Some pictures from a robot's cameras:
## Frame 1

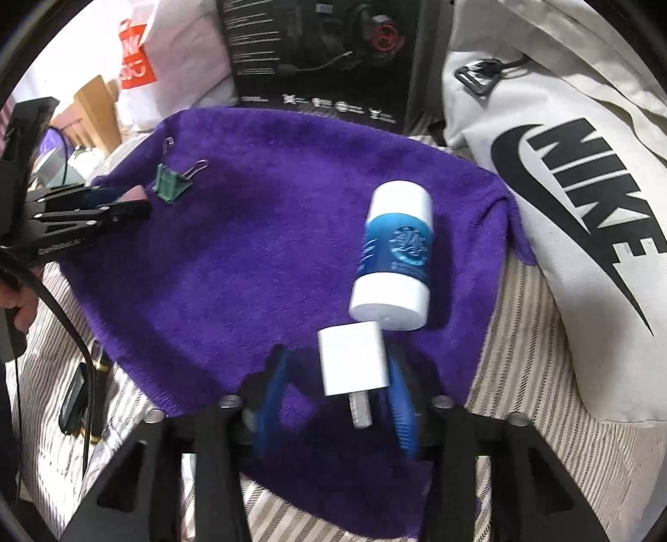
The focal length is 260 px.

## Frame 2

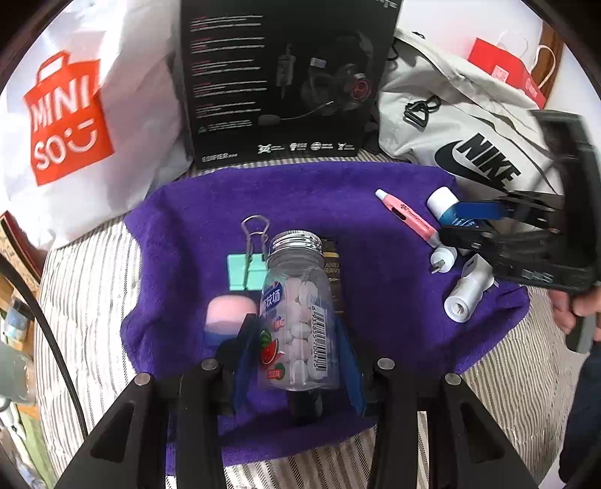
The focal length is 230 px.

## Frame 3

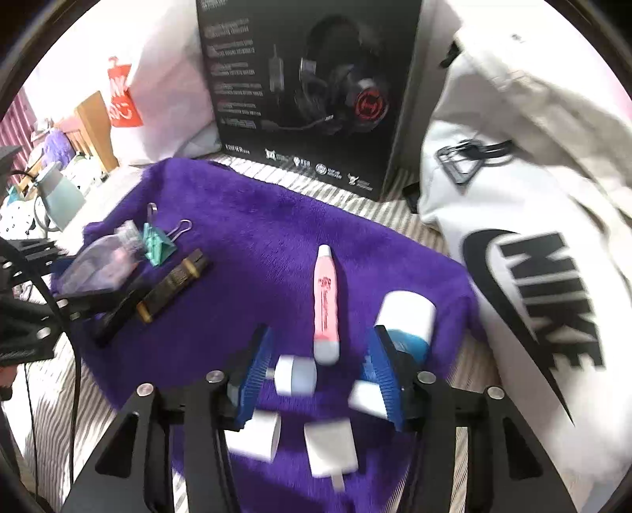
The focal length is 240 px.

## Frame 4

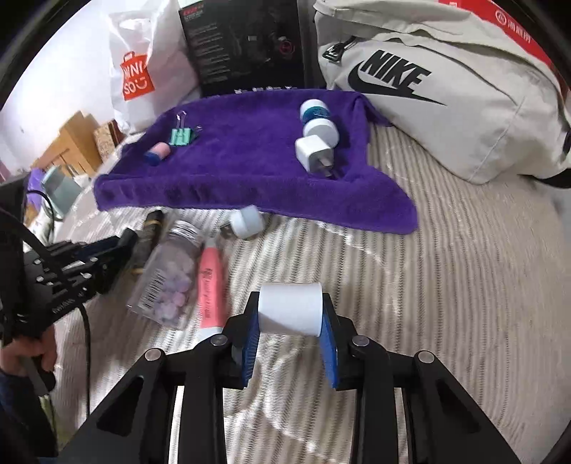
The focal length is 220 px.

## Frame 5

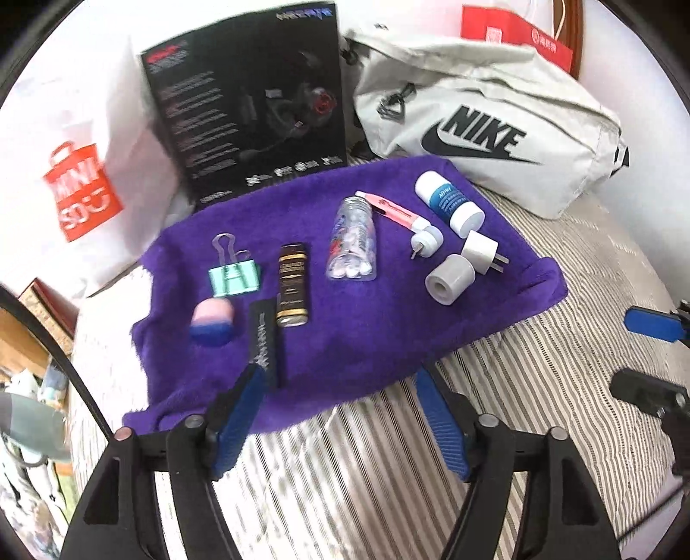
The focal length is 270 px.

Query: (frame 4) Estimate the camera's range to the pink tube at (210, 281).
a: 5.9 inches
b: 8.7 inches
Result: a: 5.9 inches
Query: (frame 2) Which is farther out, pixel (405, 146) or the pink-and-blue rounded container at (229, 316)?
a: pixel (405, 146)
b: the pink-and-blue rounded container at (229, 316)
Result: a: pixel (405, 146)
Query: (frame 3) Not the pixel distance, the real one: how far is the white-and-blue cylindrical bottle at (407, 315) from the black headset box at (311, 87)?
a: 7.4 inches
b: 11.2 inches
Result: a: 7.4 inches
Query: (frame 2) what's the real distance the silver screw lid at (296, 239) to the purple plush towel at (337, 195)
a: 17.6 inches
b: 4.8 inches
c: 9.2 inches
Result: b: 4.8 inches
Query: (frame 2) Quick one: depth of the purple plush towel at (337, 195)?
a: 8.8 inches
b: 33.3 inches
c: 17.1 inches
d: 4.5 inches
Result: a: 8.8 inches
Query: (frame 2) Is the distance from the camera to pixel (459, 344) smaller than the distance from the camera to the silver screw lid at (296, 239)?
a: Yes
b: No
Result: b: No
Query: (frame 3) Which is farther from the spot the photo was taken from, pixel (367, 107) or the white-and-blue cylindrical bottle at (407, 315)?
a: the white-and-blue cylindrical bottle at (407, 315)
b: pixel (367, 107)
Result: b: pixel (367, 107)
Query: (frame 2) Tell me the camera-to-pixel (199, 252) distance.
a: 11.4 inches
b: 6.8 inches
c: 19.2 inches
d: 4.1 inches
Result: b: 6.8 inches
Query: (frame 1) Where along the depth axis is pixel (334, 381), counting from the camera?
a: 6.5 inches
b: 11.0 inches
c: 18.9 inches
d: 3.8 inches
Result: d: 3.8 inches
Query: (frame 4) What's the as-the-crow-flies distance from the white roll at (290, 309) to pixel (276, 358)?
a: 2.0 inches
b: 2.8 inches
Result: a: 2.0 inches
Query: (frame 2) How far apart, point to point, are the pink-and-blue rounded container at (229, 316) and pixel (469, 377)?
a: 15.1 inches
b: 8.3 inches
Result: b: 8.3 inches
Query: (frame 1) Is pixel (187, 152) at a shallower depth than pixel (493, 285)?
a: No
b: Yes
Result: a: No
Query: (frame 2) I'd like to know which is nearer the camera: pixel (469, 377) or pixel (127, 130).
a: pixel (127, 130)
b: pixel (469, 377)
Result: a: pixel (127, 130)
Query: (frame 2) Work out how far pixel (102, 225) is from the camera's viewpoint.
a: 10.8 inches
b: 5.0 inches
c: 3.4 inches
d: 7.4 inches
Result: d: 7.4 inches
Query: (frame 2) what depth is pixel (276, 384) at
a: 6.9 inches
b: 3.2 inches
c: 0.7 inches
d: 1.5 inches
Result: b: 3.2 inches
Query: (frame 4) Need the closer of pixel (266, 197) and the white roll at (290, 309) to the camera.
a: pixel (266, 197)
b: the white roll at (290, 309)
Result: b: the white roll at (290, 309)
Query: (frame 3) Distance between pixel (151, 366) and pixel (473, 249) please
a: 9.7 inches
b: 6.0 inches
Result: a: 9.7 inches
